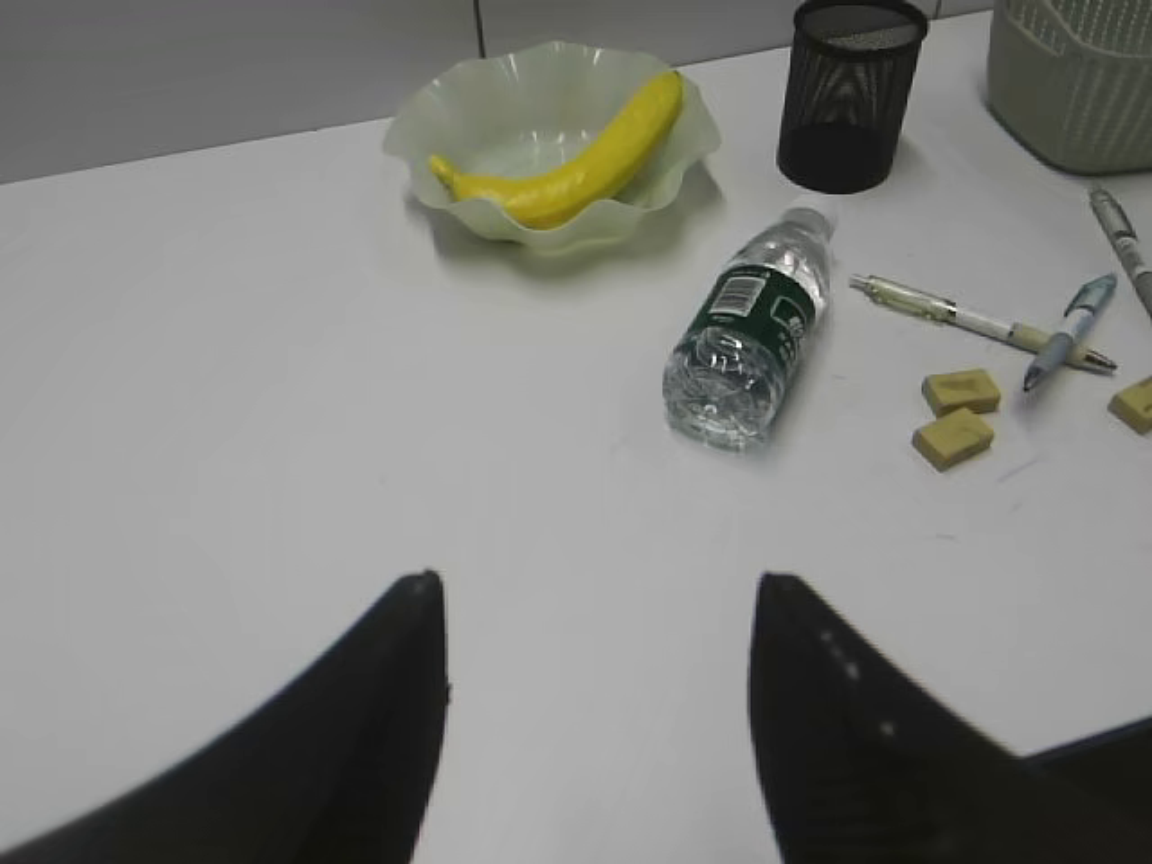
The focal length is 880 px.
the bottle grip opening (centimeters) ... 5.5
front-most of the grey pen at pixel (1093, 296), the bottle ... bottle
